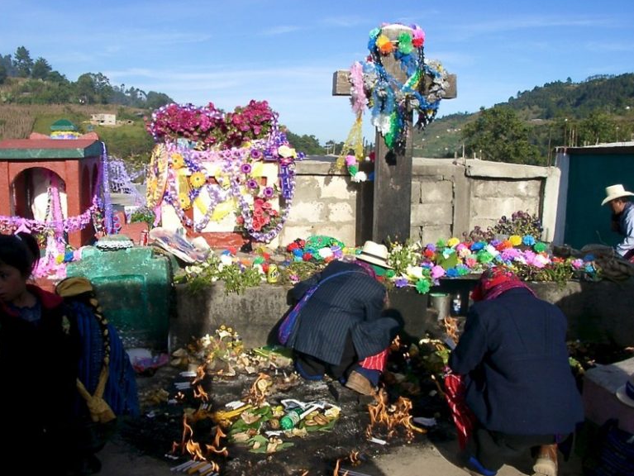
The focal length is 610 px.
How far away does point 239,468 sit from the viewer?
13.0 feet

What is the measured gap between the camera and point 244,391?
5.23 m

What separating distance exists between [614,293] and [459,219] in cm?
275

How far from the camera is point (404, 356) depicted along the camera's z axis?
597cm

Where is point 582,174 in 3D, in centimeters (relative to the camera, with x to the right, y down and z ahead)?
(559, -133, 1289)

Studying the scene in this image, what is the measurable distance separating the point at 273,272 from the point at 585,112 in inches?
2440

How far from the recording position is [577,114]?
61893 millimetres

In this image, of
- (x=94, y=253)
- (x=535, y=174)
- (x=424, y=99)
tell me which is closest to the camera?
(x=94, y=253)

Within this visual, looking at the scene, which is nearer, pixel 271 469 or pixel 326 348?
pixel 271 469

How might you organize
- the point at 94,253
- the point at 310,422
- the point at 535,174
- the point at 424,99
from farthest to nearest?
1. the point at 535,174
2. the point at 424,99
3. the point at 94,253
4. the point at 310,422

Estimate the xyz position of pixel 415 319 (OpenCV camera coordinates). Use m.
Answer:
(1.02, 0.84, 6.33)

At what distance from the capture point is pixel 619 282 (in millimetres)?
6502

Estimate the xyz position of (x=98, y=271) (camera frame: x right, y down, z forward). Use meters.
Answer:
(-2.06, 0.32, 5.77)

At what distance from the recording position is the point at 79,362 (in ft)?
10.9

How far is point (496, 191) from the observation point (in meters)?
9.11

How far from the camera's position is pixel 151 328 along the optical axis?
19.3 ft

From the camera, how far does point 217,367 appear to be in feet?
18.5

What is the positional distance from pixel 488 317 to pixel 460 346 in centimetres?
28

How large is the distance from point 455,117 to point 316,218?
74.7 m

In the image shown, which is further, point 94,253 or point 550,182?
point 550,182

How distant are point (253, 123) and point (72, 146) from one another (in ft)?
7.93

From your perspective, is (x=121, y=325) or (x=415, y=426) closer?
(x=415, y=426)

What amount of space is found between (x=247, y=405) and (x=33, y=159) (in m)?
4.47
